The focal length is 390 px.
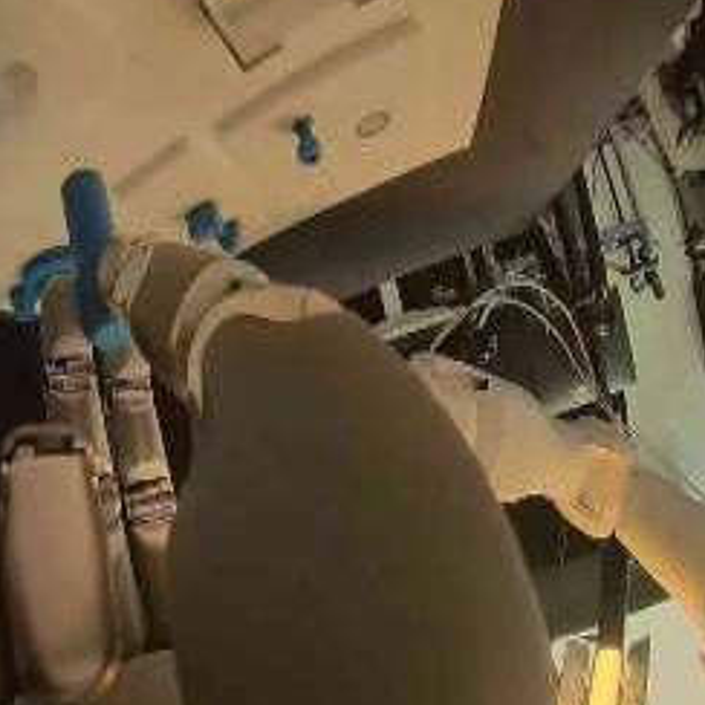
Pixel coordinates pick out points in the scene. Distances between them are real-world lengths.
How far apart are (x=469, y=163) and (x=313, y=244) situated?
0.575 ft

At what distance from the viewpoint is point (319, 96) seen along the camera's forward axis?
0.644ft

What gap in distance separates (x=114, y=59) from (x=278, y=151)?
0.383 feet

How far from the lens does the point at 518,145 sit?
37.0cm

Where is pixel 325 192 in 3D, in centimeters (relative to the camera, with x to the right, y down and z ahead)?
(-1.8, -10.4, 31.3)

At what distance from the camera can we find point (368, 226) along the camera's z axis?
43.9 centimetres

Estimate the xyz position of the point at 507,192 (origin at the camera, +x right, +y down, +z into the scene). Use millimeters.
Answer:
(205, -163, 491)

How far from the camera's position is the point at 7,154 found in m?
0.120

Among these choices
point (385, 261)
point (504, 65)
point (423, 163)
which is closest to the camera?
point (504, 65)

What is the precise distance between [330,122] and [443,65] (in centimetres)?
7.4

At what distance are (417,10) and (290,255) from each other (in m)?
0.283

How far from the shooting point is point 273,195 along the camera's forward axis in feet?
0.914

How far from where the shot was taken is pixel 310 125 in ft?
0.697

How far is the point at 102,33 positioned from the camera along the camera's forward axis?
108 millimetres

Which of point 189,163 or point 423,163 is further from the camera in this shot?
point 423,163

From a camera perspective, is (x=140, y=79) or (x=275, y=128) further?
(x=275, y=128)

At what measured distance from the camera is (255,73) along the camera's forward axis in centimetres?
17.0

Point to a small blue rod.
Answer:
(85, 244)
